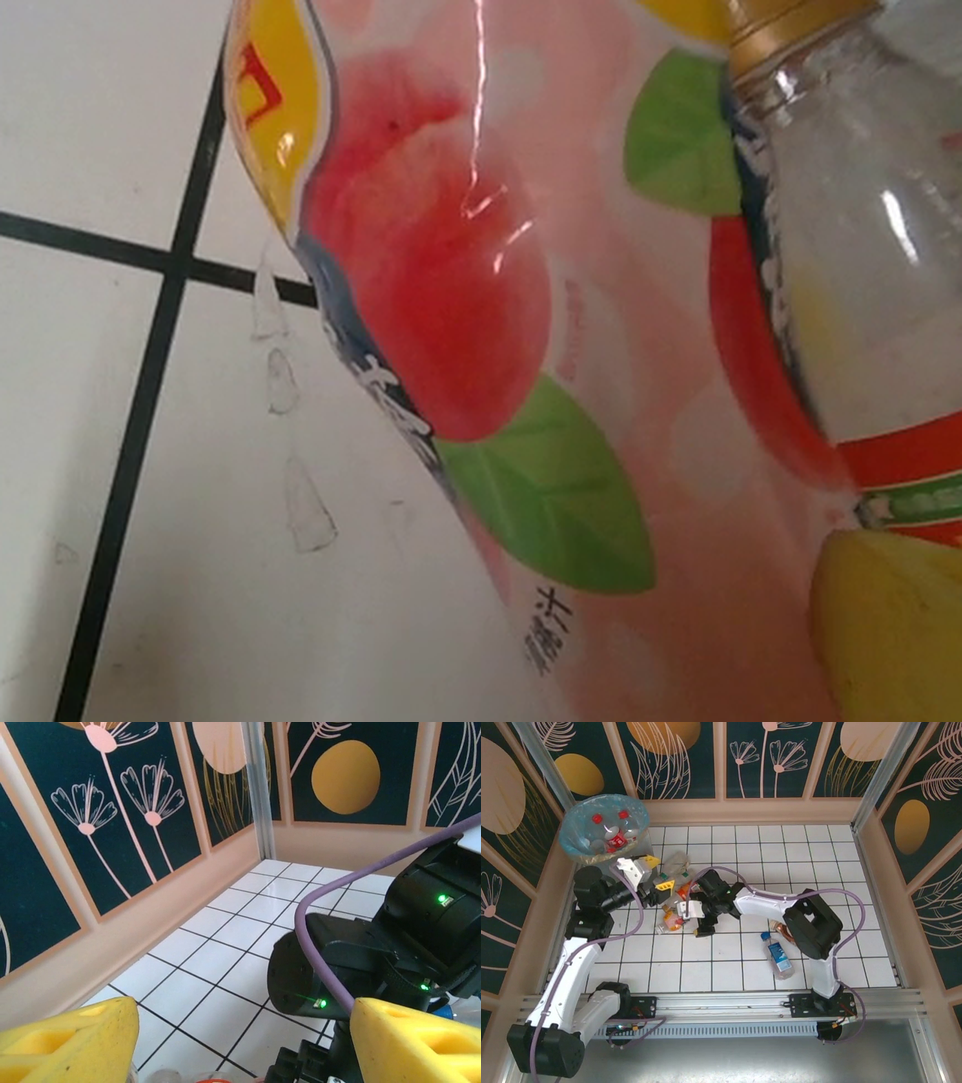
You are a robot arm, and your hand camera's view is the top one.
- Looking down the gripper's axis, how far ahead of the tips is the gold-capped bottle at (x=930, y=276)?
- 4.5 centimetres
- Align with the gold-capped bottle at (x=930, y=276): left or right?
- right
